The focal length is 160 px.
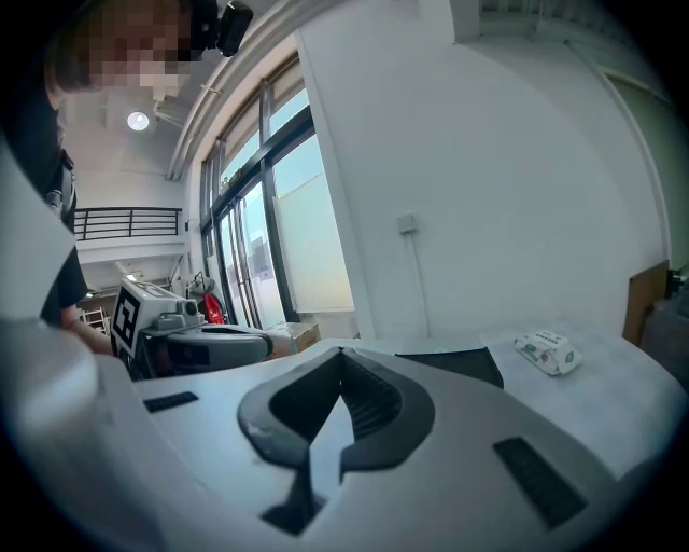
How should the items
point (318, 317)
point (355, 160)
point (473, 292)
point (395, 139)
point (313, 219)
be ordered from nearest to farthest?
point (473, 292)
point (395, 139)
point (355, 160)
point (313, 219)
point (318, 317)

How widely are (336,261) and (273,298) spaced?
97.9cm

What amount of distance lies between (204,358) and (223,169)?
3876 millimetres

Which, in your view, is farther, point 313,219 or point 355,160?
point 313,219

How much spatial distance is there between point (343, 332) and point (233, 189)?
2489 mm

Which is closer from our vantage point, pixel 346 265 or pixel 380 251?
pixel 380 251

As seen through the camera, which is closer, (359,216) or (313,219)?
(359,216)

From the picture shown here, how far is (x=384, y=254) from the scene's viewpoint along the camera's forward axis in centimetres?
82.3

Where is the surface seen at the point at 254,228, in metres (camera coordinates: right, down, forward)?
(-1.162, -0.577, 1.919)

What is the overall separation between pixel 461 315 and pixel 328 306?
3.465 ft

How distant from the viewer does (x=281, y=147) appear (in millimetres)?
1518

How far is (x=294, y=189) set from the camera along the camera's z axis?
154.1 cm

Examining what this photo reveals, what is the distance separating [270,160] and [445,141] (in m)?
1.89

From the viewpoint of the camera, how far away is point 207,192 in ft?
9.35

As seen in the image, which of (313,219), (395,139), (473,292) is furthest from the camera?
(313,219)

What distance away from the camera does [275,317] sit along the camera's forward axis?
73.72 inches

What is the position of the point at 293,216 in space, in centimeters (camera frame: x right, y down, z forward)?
(-51.8, -57.3, 156.8)

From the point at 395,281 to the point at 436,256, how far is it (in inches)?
9.28

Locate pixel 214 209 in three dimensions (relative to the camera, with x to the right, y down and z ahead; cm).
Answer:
(-236.5, -114.8, 240.8)

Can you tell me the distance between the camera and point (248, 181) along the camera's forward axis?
6.237 feet

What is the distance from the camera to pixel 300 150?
4.861 feet

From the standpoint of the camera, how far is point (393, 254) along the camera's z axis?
2.629 ft

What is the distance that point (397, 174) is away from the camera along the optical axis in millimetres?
738
